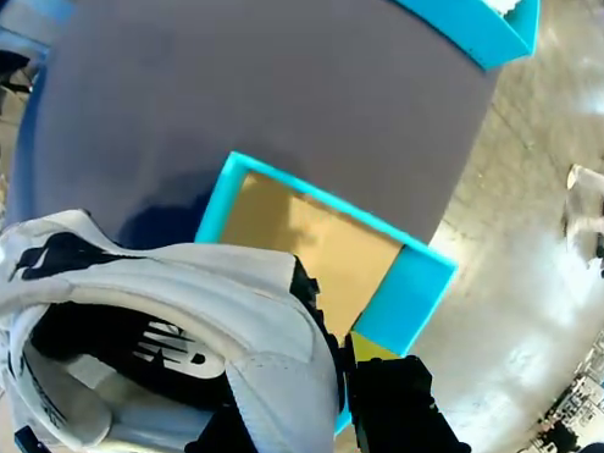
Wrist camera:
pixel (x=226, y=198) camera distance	32 cm.
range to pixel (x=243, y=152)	37 cm.
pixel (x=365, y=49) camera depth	34 cm.
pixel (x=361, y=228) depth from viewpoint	40 cm.
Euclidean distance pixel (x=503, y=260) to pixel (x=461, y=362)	90 cm.
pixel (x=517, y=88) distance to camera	114 cm.
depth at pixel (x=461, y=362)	157 cm.
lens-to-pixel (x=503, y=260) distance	140 cm.
